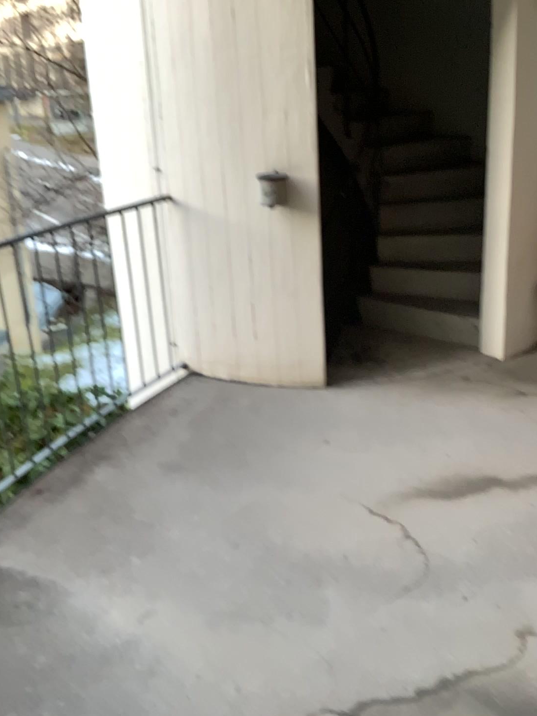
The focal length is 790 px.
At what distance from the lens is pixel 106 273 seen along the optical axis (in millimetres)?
3844

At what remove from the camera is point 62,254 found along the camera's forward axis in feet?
11.9

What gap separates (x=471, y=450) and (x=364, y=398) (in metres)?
0.76

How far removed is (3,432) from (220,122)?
182 centimetres

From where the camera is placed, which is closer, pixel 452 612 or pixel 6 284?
pixel 452 612

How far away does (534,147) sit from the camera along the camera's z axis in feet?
14.5

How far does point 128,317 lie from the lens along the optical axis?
171 inches

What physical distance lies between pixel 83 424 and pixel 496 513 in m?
1.94

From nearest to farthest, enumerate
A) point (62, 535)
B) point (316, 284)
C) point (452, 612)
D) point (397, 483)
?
1. point (452, 612)
2. point (62, 535)
3. point (397, 483)
4. point (316, 284)

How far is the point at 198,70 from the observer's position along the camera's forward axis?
12.7ft

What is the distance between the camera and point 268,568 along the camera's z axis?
2710 mm

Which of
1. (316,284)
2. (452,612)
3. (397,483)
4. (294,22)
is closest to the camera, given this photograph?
(452,612)

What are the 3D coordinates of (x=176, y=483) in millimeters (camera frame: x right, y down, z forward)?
(-379, 517, 3301)

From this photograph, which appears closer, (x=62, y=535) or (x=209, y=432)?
(x=62, y=535)

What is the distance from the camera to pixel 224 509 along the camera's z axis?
10.1 ft

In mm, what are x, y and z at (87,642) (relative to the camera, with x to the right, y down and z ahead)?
(-538, 846, 2418)

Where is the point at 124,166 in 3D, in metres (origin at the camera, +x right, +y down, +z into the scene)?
(-0.80, -1.07, 4.37)

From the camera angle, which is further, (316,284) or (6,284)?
(316,284)

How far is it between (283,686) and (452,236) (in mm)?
3107

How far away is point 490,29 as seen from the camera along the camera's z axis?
3.99m

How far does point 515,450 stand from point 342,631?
4.67ft

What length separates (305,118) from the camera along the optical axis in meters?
3.80

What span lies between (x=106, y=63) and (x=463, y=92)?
1.99m
